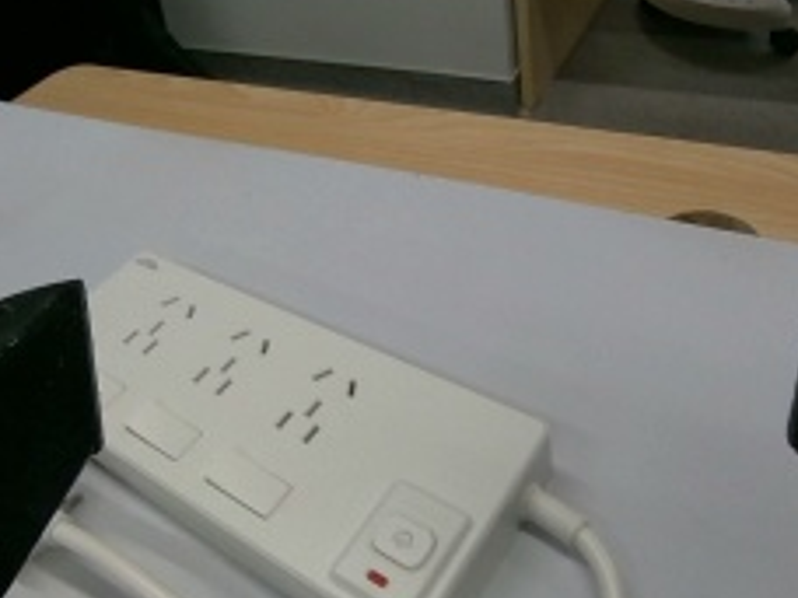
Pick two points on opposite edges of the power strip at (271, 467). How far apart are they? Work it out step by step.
Actual size ≈ 8.7 cm
Edge pixels: (224, 552), (345, 339)
Apparent size = sqrt((345 - 224)^2 + (552 - 339)^2) = 245 px
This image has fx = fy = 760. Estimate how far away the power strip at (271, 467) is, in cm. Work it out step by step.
Depth = focal length * actual size / apparent size = 760 * 8.7 / 245 = 27.0 cm
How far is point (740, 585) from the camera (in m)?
0.227
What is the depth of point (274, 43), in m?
1.674
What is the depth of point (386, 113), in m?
0.513
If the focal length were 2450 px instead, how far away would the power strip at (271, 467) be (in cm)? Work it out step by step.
Depth = focal length * actual size / apparent size = 2450 * 8.7 / 245 = 87.0 cm
